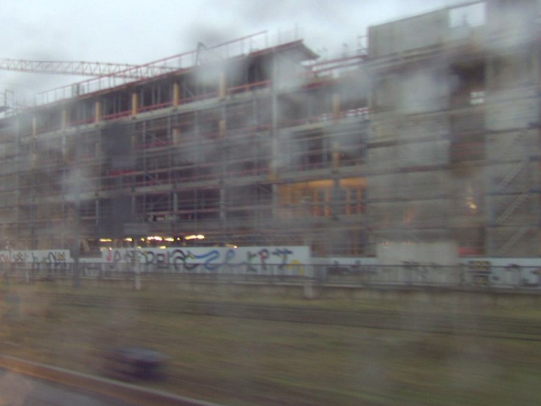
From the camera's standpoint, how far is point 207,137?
65148 mm

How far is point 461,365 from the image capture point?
9.30 metres

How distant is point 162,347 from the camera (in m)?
10.5

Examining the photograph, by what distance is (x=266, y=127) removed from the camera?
6200cm

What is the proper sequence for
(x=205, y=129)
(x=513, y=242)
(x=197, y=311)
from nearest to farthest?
(x=197, y=311), (x=513, y=242), (x=205, y=129)

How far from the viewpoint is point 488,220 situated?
4395 centimetres

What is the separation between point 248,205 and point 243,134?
769 centimetres

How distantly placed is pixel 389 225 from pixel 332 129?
872 cm

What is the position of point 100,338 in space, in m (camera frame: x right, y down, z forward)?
(-3.38, 2.64, 11.43)

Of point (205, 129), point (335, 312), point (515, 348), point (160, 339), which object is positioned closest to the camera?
point (160, 339)

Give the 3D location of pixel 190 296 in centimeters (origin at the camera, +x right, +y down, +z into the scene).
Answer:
(-441, 499, 3264)

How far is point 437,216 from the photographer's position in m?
45.6

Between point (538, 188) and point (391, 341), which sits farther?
point (538, 188)

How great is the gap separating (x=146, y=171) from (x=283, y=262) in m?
25.6

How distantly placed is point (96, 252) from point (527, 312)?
152 feet

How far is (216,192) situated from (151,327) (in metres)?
37.3

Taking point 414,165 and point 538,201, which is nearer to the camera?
point 538,201

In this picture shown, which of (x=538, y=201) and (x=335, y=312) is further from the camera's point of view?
(x=538, y=201)

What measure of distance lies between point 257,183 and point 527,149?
65.7ft

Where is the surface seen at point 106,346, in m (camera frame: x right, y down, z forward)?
(-2.86, 2.44, 10.02)

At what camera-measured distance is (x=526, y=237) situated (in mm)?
40895

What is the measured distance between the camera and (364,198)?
57066mm

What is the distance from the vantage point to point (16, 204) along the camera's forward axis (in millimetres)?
69051
